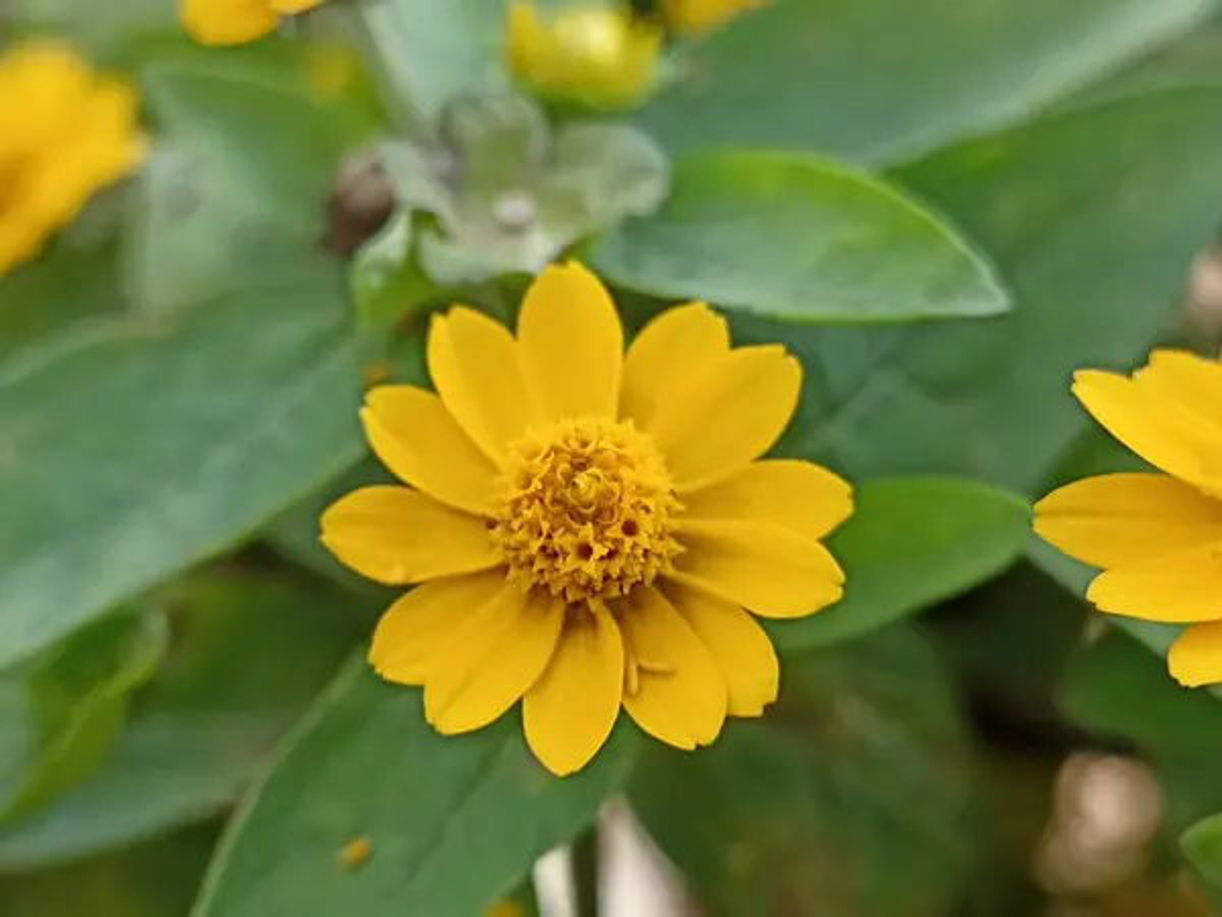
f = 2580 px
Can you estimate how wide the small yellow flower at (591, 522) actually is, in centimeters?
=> 2.6 centimeters
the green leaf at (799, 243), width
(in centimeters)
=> 0.9 centimeters
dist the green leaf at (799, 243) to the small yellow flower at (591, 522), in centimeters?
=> 2.3 centimeters
